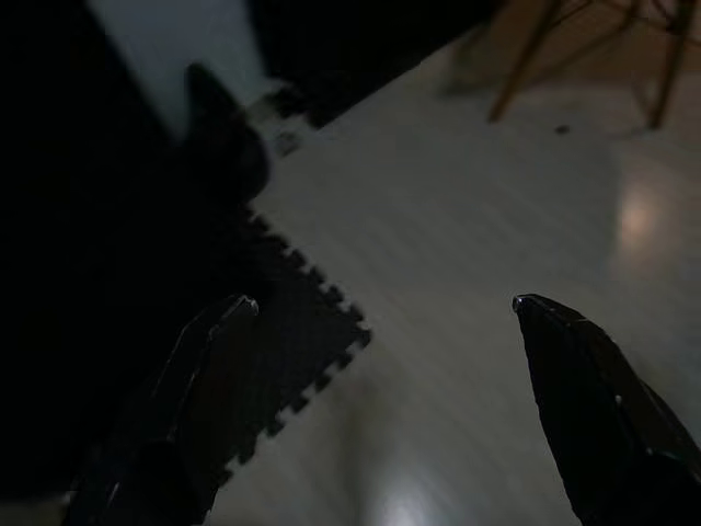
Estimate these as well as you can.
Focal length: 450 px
depth of the spot at pixel (x=661, y=67)

103.6 cm

The spot at pixel (x=655, y=172) vs the spot at pixel (x=420, y=418): how much deeper into the scene is the first?

14.7 cm

camera-to-spot at pixel (x=529, y=181) minus camera-to-spot at pixel (x=298, y=424)?

15.5 cm

dist the spot at pixel (x=529, y=181) to the spot at pixel (x=661, y=67)?

47.4 cm

I'd like the distance from the camera to the spot at pixel (x=180, y=83).

82.7 cm

Estimate the distance between the camera and the spot at pixel (x=208, y=331).

8.5 cm

